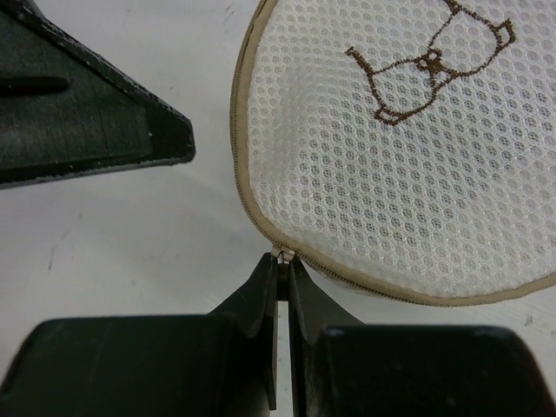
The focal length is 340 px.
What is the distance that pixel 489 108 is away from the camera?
0.122 metres

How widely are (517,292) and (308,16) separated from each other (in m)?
0.137

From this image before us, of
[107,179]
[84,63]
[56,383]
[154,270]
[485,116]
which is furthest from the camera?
[107,179]

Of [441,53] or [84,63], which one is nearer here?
[84,63]

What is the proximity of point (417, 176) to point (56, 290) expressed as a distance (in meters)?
0.339

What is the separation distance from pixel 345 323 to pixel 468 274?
7.8 centimetres

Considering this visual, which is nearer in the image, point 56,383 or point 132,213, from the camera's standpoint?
point 56,383

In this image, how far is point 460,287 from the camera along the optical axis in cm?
13.1

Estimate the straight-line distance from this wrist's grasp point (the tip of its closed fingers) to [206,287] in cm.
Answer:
15.3

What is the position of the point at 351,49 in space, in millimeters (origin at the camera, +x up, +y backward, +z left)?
(62, -128, -25)

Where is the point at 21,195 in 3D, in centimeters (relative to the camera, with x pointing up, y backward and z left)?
(2.0, -35.5, 27.8)

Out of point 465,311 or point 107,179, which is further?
point 107,179

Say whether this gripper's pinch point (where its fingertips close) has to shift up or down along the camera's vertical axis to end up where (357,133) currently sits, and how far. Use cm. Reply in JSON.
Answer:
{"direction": "up", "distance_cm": 4.8}

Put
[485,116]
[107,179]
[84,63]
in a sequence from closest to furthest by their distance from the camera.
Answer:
[84,63] → [485,116] → [107,179]

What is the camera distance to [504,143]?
12.4cm

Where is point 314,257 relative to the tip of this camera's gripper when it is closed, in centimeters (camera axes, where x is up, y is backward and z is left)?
(0.2, 2.3, -1.2)

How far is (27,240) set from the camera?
0.340 m

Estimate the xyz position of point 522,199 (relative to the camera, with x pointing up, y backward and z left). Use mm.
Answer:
(6, -129, -91)

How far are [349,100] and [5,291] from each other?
0.382 m

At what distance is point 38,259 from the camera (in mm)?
332

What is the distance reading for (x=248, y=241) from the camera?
0.281 meters

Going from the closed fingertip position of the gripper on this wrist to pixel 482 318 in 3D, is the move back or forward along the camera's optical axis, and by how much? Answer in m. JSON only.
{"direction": "forward", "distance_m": 0.079}

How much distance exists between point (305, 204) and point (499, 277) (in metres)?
0.082

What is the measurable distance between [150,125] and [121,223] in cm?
25.2

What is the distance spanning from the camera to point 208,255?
0.288 meters

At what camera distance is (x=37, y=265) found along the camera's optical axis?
0.330 metres

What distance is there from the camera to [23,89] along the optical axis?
0.277 feet
